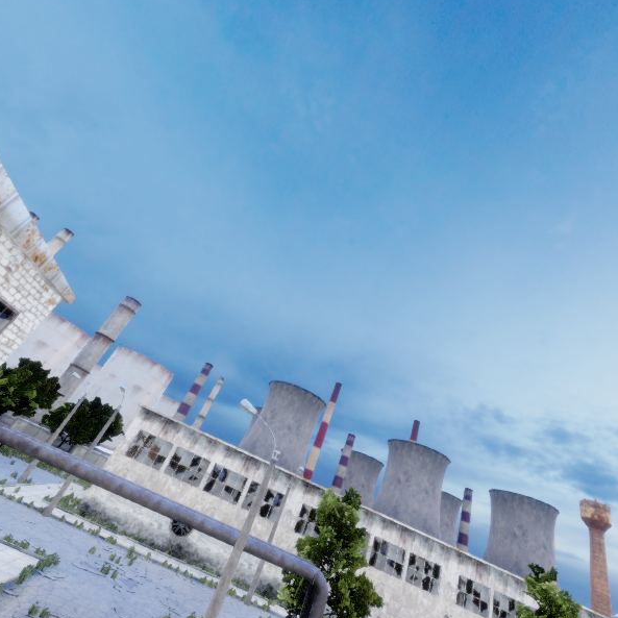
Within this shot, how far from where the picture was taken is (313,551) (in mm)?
18247

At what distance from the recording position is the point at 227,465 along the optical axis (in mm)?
33983

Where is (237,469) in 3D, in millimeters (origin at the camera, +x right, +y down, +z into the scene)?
(-7276, 16259, 34048)

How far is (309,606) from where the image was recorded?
16066 mm

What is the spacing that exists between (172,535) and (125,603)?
1296cm

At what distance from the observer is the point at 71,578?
18.1m

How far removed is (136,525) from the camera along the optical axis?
99.2 feet

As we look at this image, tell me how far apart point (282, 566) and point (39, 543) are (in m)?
16.1

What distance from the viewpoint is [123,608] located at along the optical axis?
57.5 feet

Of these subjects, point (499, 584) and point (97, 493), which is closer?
point (97, 493)

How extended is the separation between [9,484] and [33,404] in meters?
11.3

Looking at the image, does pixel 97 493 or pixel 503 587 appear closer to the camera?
pixel 97 493

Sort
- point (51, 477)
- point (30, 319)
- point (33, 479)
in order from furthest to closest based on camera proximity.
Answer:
point (51, 477) → point (33, 479) → point (30, 319)

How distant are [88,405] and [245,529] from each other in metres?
53.6

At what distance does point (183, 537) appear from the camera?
30.2m

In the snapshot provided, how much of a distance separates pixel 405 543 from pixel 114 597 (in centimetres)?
2797

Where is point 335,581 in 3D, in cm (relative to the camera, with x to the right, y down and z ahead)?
(141, 1468, 1820)

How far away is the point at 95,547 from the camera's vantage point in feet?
74.2

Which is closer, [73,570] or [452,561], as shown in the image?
[73,570]

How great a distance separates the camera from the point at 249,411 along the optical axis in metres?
15.1

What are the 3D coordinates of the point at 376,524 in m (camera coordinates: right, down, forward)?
(7.07, 22.48, 35.03)

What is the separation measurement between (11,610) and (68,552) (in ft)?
28.9

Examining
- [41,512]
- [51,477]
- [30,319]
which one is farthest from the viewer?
[51,477]
